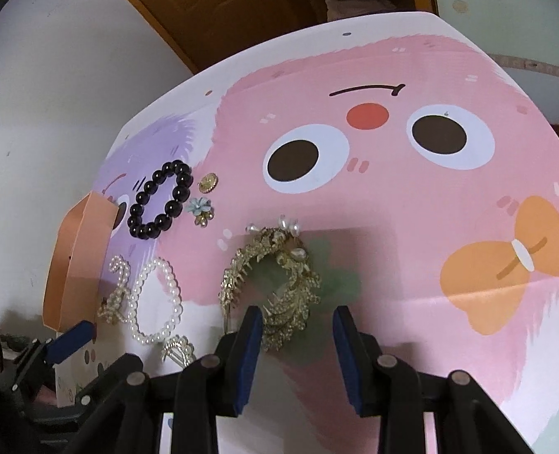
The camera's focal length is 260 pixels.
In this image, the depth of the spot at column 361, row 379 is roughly 7 cm.
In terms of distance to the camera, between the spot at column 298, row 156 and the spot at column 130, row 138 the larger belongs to the spot at column 130, row 138.
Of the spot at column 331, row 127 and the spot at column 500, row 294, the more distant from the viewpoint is the spot at column 331, row 127.
